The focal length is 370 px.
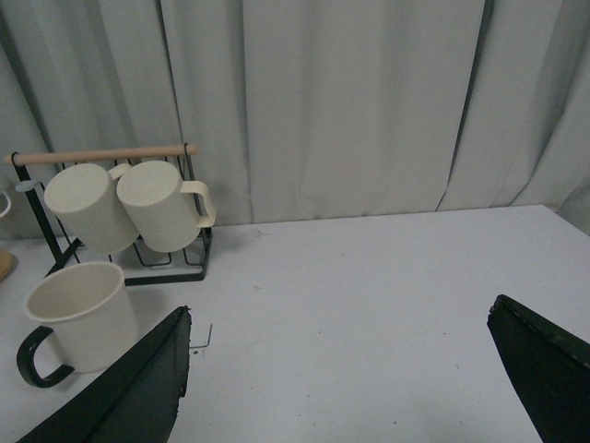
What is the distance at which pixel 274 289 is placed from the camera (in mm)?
510

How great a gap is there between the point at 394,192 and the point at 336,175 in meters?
0.112

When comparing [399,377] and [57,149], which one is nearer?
[399,377]

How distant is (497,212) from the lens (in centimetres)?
68.2

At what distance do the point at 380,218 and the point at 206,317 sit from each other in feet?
1.188

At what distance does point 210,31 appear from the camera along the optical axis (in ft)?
1.522

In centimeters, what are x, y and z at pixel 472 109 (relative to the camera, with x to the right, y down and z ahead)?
(26.8, -17.6, 55.2)

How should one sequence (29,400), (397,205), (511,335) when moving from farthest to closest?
(397,205) > (29,400) > (511,335)

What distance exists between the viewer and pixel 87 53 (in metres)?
0.471

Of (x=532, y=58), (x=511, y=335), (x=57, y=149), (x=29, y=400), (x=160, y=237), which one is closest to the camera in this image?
(x=511, y=335)

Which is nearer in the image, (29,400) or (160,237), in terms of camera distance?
(29,400)

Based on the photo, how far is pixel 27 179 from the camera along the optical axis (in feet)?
1.603

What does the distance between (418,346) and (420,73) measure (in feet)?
1.219

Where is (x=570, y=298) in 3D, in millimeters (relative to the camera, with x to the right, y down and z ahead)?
(370, 98, 489)

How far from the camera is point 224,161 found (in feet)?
1.885

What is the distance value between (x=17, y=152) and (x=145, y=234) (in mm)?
210

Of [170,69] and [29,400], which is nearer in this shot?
[29,400]

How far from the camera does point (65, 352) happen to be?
365 millimetres

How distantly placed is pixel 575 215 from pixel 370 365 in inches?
21.80

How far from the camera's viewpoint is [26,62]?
48.0 centimetres

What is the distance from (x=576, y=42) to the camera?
522 millimetres

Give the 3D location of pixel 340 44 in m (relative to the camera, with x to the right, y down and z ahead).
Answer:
(0.061, -0.244, 0.492)

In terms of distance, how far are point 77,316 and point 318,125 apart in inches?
15.67
